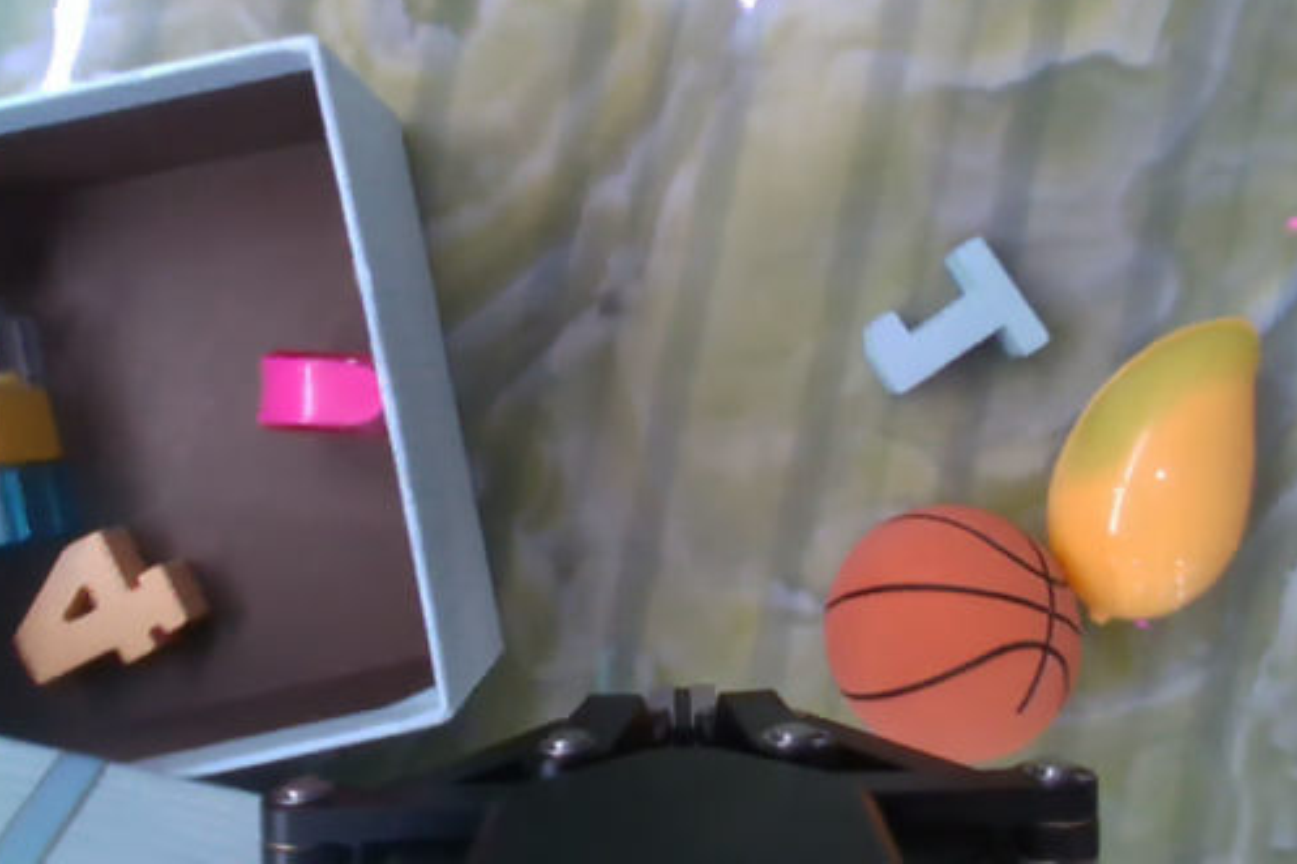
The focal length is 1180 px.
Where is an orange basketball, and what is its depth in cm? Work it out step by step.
Pixel: (951, 604)
Edge pixels: (830, 592), (1077, 669)
Span in the image = sqrt((1077 - 830)^2 + (669 - 592)^2) = 259 px
Physical span: about 5.8 cm
Depth = focal length * physical span / span in the image = 1180 * 5.8 / 259 = 26.4 cm
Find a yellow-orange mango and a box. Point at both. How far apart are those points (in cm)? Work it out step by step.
Yellow-orange mango: at (1149, 489), depth: about 28.5 cm
Box: at (168, 207), depth: about 31.2 cm
Offset across the image: about 25.9 cm
Depth offset = 31.2 - 28.5 = 2.7 cm
Total distance = sqrt(offset across the image^2 + depth offset^2) = sqrt(25.9^2 + 2.7^2) = 26.0 cm
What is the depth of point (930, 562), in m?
0.266
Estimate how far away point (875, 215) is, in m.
0.317
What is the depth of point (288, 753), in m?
0.247
